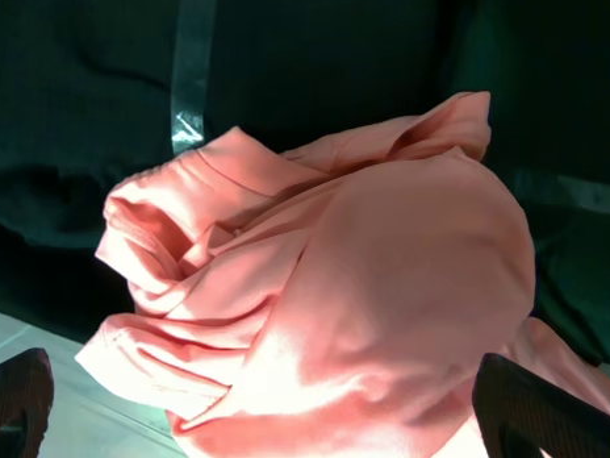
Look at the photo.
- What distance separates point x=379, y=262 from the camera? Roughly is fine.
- about 16 centimeters
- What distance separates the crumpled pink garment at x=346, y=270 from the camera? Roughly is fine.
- about 16 centimeters
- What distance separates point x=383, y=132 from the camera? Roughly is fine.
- about 18 centimeters
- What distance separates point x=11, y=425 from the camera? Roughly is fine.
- about 8 centimeters
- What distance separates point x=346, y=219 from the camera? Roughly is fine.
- about 16 centimeters
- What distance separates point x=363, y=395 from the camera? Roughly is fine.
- about 16 centimeters
